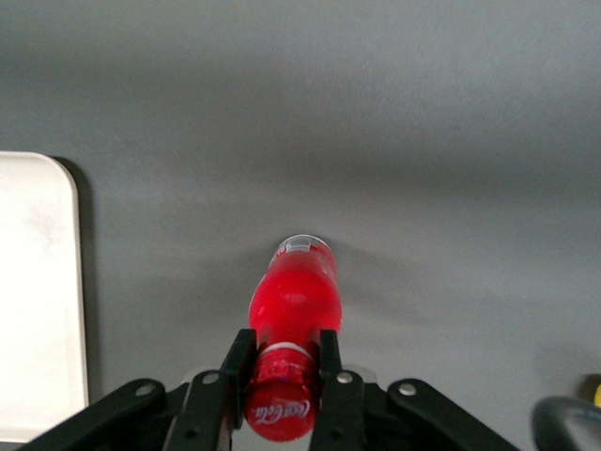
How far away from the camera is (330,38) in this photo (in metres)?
0.280

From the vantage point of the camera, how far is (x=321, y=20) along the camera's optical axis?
0.278 meters

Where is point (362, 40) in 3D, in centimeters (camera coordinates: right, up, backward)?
(4.5, 14.4, -28.0)

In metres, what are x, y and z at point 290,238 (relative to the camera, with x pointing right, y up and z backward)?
(-0.011, -0.010, -0.292)

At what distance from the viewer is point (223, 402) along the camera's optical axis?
0.102m

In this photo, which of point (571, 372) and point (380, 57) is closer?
point (380, 57)

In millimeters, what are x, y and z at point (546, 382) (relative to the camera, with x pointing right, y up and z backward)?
(214, -139, -317)

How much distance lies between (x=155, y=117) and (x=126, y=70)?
4.3cm

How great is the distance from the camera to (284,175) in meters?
0.296

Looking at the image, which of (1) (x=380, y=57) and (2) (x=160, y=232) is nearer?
(1) (x=380, y=57)

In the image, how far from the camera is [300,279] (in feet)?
0.562

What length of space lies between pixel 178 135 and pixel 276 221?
4.15 inches

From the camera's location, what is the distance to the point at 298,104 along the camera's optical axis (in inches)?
11.33

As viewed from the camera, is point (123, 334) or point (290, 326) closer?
point (290, 326)

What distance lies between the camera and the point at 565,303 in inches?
12.07

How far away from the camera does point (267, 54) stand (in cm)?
28.3

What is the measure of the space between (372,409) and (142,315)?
271 millimetres

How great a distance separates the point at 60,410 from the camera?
0.330 m

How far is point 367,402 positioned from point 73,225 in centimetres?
29.8

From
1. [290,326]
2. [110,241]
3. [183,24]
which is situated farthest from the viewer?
[110,241]

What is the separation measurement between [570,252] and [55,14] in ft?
1.506

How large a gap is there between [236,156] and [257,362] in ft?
0.652

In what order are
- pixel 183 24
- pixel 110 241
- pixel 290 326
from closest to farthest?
pixel 290 326 < pixel 183 24 < pixel 110 241
